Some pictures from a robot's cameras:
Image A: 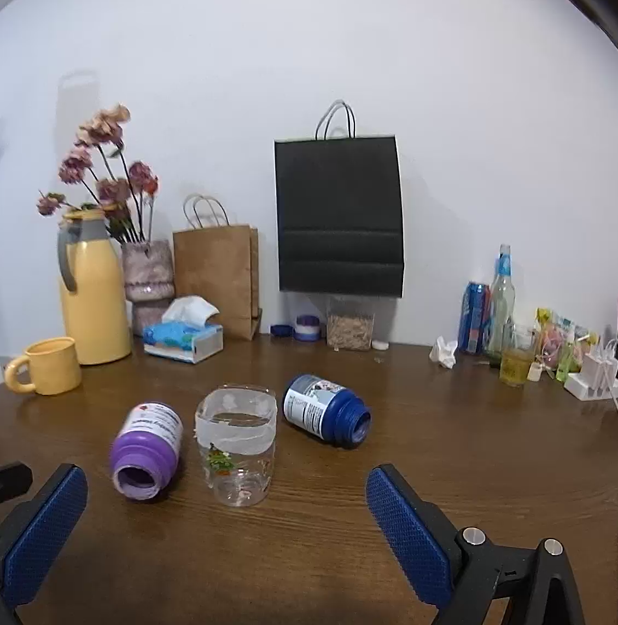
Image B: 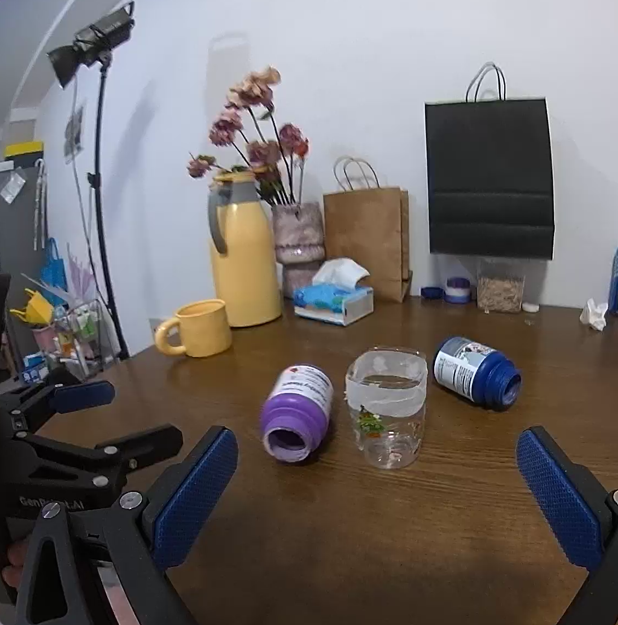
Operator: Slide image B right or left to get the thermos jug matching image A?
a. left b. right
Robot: a
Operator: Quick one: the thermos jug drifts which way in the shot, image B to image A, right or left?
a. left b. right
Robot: a
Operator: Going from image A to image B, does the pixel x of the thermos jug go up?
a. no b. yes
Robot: b
